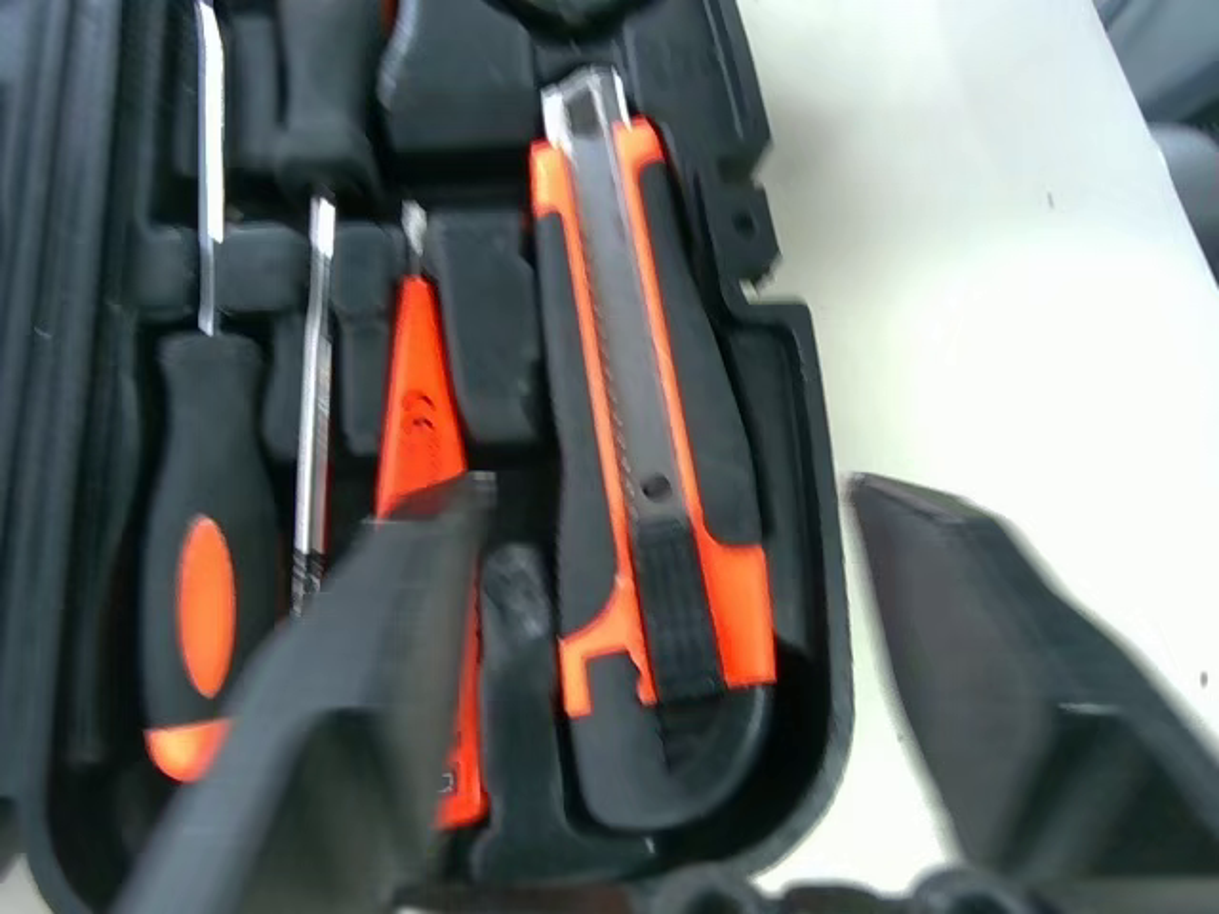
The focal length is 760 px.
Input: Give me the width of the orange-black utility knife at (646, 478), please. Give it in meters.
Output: 0.04 meters or so.
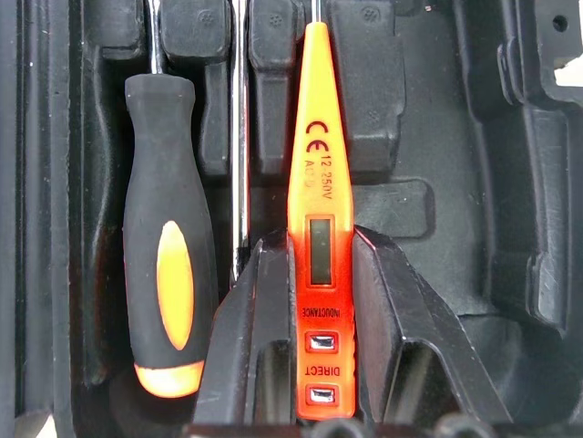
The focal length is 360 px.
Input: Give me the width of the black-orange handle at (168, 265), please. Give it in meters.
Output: 0.02 meters or so.
